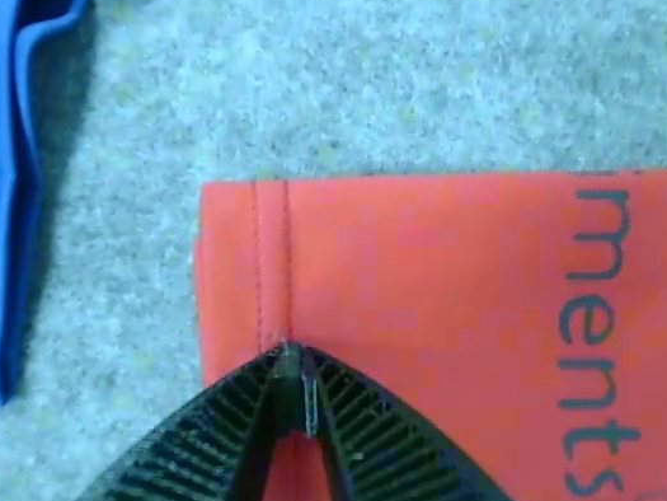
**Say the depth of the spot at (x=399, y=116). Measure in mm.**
roughly 139 millimetres

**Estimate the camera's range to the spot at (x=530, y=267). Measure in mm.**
roughly 127 millimetres

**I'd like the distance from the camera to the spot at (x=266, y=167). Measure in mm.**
roughly 136 millimetres

